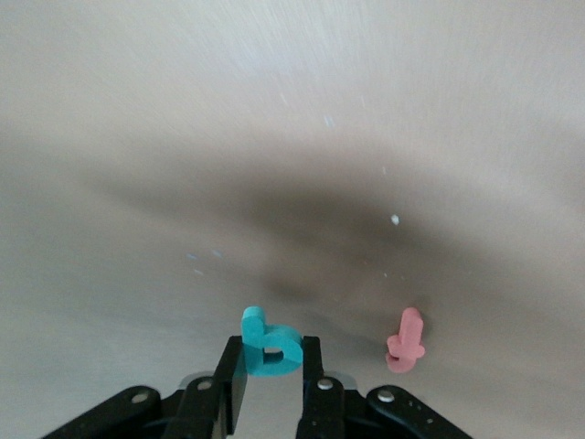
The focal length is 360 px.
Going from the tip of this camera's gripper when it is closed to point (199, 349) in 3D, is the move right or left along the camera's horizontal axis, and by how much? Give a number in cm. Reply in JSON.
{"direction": "left", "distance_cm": 4.0}

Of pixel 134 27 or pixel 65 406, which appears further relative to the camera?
pixel 65 406

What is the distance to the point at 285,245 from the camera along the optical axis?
16.6cm

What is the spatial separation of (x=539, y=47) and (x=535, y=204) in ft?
0.21

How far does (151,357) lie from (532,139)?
21.1 cm

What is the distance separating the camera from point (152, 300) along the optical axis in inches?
6.94

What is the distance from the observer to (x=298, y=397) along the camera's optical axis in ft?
0.64

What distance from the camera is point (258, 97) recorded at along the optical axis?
14.4cm

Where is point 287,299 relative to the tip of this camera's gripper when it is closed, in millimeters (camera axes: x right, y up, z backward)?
(6, 25, -11)

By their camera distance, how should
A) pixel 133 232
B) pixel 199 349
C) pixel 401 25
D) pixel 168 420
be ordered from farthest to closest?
pixel 199 349 → pixel 133 232 → pixel 401 25 → pixel 168 420

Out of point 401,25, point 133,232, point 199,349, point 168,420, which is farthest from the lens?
point 199,349

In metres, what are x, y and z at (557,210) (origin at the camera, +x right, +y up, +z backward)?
(0.119, 0.006, -0.159)

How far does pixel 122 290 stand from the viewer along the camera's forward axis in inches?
6.87

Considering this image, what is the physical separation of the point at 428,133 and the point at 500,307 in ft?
0.32

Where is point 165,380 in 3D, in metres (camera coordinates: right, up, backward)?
(-0.071, -0.086, -0.193)

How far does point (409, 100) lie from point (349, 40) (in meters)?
0.03

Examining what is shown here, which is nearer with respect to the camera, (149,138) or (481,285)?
(149,138)

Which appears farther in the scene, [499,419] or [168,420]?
[499,419]

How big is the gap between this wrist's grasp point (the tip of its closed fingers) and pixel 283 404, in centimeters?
5.2

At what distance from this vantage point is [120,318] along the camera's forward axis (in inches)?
7.09

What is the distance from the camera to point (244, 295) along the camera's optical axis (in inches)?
6.89

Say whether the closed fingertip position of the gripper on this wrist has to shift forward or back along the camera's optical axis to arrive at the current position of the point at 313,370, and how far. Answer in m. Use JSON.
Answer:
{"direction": "back", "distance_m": 0.036}

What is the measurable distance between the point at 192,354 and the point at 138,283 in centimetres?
4.8

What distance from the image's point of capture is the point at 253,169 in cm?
15.4

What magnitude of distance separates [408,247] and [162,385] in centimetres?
15.1

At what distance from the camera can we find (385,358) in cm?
18.7

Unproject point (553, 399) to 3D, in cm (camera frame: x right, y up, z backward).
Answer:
(14.3, -9.7, -19.5)
